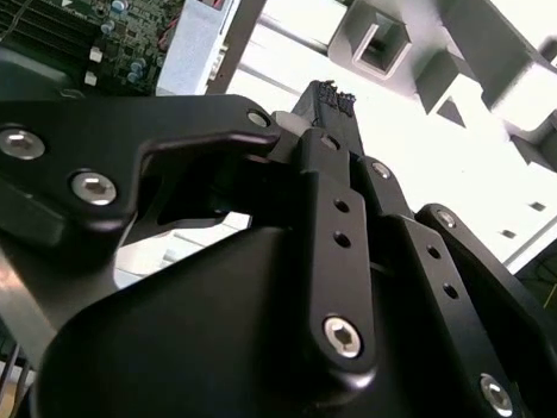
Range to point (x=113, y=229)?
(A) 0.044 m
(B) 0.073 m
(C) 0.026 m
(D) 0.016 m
B
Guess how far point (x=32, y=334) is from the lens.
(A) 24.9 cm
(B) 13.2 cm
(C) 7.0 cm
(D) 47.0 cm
C
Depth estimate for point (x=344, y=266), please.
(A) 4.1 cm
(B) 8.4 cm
B
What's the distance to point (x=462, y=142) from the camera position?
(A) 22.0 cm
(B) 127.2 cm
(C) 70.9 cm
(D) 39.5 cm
D
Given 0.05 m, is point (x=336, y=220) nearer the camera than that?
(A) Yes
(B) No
B
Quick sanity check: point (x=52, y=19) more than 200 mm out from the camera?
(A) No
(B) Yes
B
